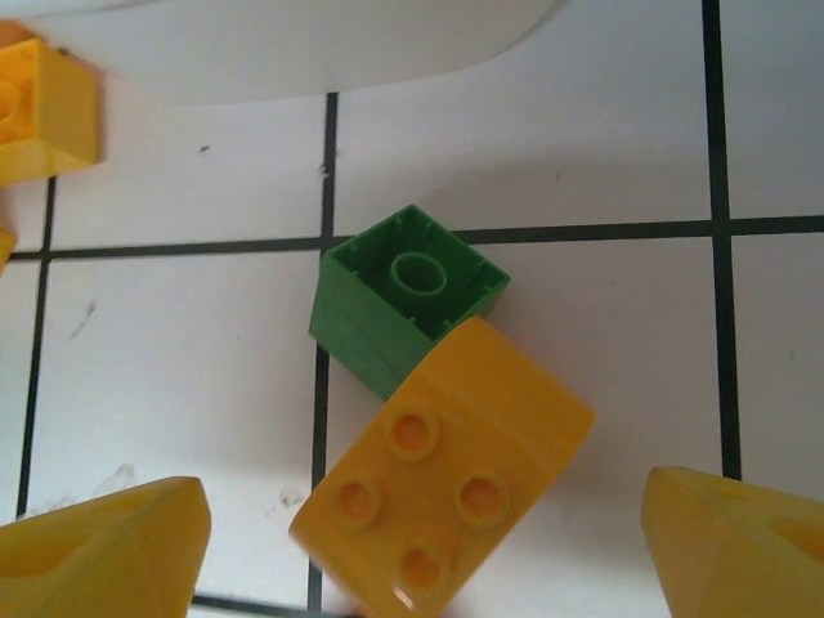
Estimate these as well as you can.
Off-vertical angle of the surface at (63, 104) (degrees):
4
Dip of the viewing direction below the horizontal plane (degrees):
75
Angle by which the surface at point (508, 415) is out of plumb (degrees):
66
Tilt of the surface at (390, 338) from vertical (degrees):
46
